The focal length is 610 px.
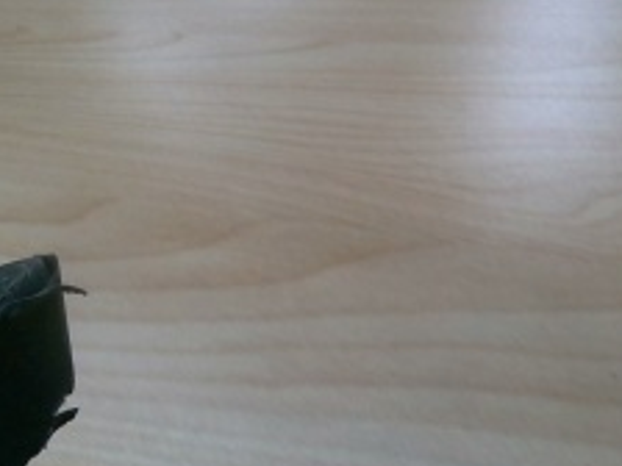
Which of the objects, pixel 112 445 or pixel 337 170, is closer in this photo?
pixel 112 445

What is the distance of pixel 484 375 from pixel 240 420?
59 millimetres

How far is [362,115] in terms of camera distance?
8.29 inches

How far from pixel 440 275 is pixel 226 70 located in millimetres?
127

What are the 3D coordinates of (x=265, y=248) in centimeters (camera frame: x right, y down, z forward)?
(-1.3, 0.4, 17.6)

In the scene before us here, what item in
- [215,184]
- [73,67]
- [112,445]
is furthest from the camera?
[73,67]

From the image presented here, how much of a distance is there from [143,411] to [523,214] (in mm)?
116

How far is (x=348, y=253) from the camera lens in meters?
0.171

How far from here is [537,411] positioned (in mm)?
135

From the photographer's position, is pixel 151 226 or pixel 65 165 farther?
pixel 65 165

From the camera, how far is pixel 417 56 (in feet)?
0.753

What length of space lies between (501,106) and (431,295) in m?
0.082

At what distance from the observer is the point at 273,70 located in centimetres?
23.5

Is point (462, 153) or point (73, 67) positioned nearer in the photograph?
point (462, 153)

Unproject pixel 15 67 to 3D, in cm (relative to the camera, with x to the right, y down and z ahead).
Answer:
(-12.7, -7.1, 26.0)

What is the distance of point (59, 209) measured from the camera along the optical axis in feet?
0.649

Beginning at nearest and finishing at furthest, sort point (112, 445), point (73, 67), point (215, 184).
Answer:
point (112, 445), point (215, 184), point (73, 67)

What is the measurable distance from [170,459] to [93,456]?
0.063 feet

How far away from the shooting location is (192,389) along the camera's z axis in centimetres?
14.9

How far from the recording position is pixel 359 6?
10.15 inches

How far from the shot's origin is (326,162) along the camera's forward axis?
0.645 ft

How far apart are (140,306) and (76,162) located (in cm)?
7.3

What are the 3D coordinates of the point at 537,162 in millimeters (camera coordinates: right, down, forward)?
(70, -22, 186)
